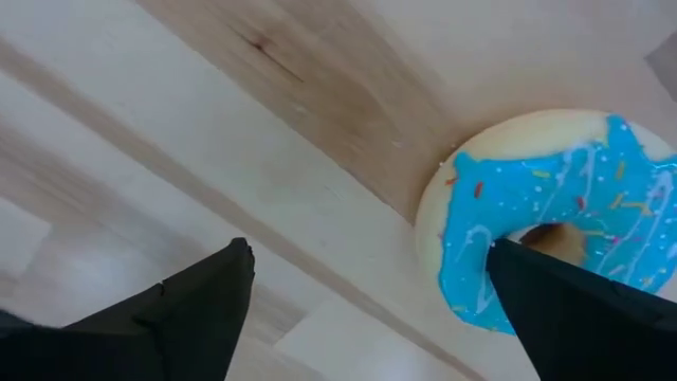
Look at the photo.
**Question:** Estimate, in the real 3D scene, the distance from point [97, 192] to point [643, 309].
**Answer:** ~15.5cm

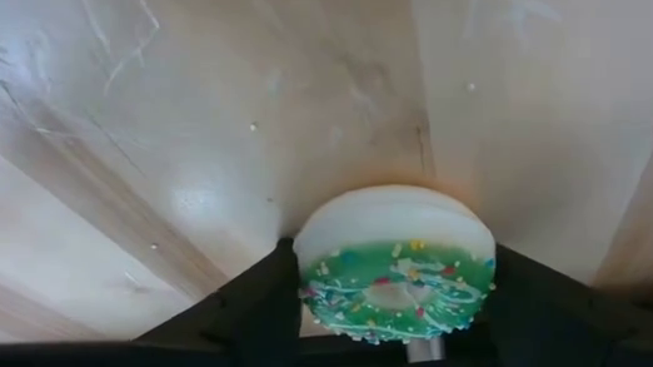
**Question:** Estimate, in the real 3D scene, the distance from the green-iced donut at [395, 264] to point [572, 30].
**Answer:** ~5.3cm

